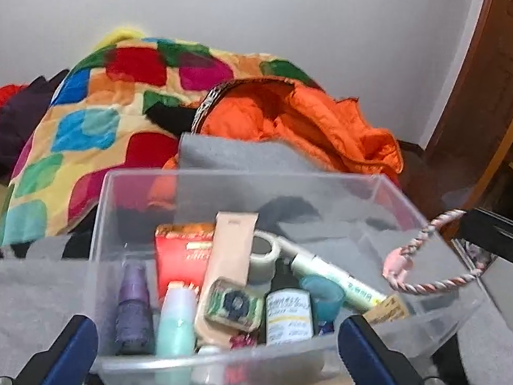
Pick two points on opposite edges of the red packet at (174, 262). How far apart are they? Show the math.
Real size ~ 4.0 cm
Edge pixels: (156, 263), (208, 261)
Apparent size = sqrt((208 - 156)**2 + (263 - 261)**2) = 52 px
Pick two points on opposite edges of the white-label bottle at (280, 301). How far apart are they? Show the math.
Real size ~ 3.0 cm
Edge pixels: (264, 302), (310, 301)
Apparent size = sqrt((310 - 264)**2 + (302 - 301)**2) = 46 px
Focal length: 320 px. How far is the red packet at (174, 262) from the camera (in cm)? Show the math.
Distance from the camera = focal length * real size / apparent size = 320 * 4.0 / 52 = 24.6 cm
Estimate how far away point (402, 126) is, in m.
2.028
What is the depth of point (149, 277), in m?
0.254
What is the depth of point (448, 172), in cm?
184.2
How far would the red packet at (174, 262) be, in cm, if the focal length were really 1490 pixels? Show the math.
Distance from the camera = focal length * real size / apparent size = 1490 * 4.0 / 52 = 114.6 cm
